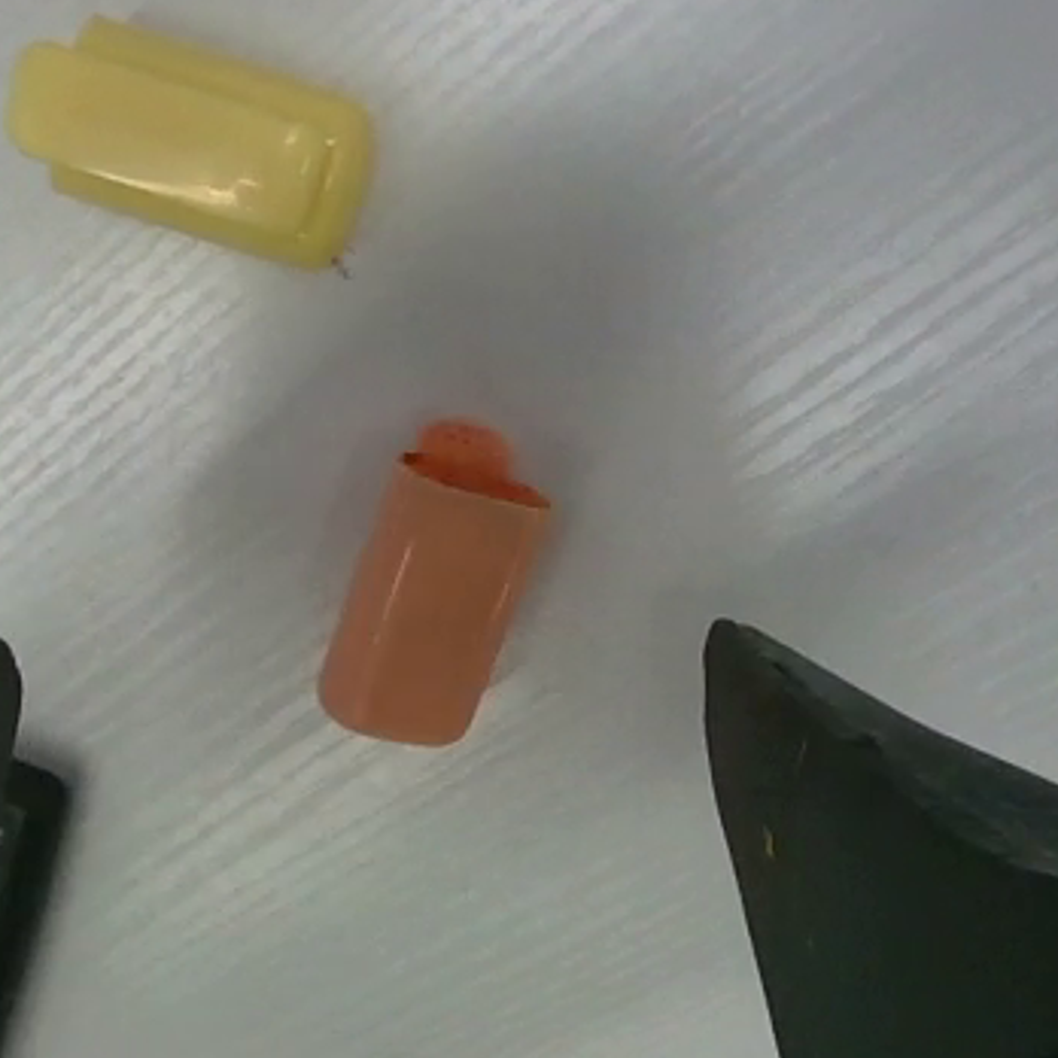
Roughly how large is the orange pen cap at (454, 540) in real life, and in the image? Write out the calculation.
Physical size: about 4.7 cm
Endpoints: (380, 736), (495, 432)
Apparent size = sqrt((495 - 380)^2 + (736 - 432)^2) = 325 px
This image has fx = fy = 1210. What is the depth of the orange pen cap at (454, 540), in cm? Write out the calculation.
Depth = focal length * physical size / apparent size = 1210 * 4.7 / 325 = 17.5 cm
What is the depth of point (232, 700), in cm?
19.2
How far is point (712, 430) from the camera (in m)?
0.17
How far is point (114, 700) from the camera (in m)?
0.19
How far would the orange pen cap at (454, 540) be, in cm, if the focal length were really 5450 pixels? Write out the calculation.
Depth = focal length * physical size / apparent size = 5450 * 4.7 / 325 = 78.8 cm
